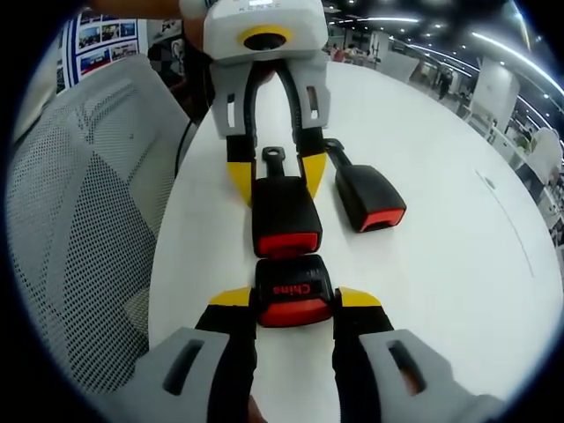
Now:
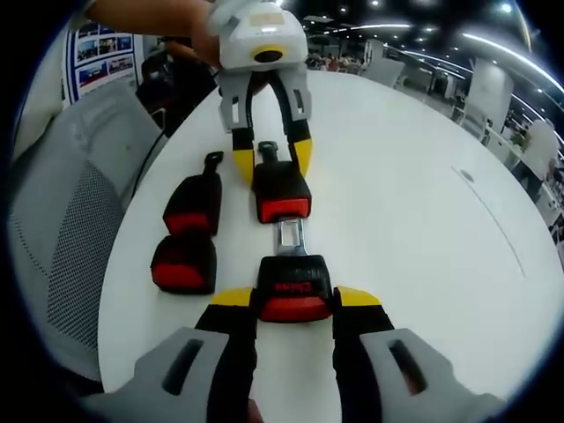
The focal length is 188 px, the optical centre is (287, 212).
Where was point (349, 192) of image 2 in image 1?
[414, 198]
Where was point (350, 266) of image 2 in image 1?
[429, 267]
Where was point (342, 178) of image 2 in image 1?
[405, 183]
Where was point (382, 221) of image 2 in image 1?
[441, 226]
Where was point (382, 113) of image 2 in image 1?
[413, 115]
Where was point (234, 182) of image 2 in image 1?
hidden
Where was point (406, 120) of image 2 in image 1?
[434, 123]
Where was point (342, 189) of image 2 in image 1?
[408, 194]
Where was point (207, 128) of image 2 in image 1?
hidden
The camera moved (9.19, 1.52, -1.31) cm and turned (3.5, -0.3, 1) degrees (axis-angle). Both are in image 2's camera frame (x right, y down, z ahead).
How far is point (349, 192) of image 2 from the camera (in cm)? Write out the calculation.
In image 1: (414, 198)
Lens distortion: too large to triangulate
Estimated depth ~ 21.8 cm
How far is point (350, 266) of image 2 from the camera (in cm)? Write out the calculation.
In image 1: (429, 267)
Lens distortion: too large to triangulate
Estimated depth ~ 15.3 cm
